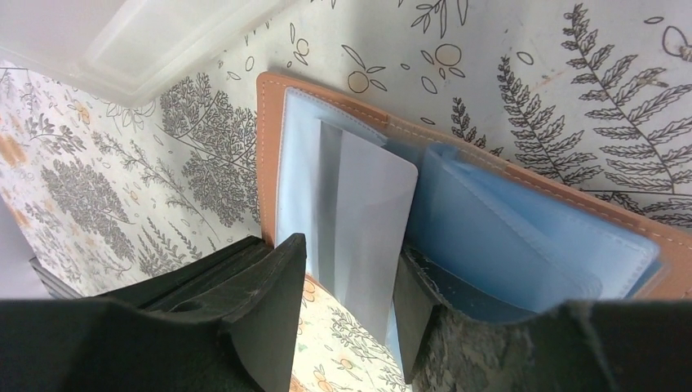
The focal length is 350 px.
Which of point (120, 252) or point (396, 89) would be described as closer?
point (396, 89)

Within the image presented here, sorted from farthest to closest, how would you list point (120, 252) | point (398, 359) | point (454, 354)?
point (120, 252) > point (398, 359) > point (454, 354)

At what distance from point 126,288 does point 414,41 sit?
0.161m

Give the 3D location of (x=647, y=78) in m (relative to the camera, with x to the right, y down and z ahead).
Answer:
(0.075, -0.030, 0.087)

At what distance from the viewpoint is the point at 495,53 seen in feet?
0.335

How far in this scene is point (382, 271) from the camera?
0.140 meters

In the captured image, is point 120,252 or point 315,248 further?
point 120,252

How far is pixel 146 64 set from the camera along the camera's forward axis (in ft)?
0.421

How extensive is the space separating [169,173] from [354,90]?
15.2 cm

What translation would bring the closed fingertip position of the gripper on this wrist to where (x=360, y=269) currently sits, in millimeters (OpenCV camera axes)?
(5, 11, -1)

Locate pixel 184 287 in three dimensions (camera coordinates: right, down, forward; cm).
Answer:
(-7.7, 4.0, 16.3)

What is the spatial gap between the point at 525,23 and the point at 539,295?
7.9cm

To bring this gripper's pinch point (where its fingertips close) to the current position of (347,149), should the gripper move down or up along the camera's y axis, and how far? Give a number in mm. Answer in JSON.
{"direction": "up", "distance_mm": 37}

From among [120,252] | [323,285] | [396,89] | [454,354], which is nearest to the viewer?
[454,354]

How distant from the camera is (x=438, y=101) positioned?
117 millimetres

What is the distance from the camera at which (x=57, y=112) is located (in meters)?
0.271

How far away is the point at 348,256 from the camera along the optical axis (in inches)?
5.96

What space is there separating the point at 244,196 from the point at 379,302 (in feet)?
0.315

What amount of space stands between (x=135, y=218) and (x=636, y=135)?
31.4 cm

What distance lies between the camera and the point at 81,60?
13.0 centimetres

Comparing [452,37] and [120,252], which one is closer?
[452,37]

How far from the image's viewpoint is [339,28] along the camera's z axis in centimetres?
12.3

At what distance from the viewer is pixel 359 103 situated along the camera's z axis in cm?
13.1

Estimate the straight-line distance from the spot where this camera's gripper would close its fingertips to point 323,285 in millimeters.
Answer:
35

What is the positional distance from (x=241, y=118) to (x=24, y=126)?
0.293m

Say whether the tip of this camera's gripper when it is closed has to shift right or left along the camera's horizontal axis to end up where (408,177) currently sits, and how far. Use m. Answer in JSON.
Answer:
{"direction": "right", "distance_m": 0.020}

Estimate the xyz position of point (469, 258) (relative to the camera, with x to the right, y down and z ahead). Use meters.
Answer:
(0.040, 0.019, 0.117)
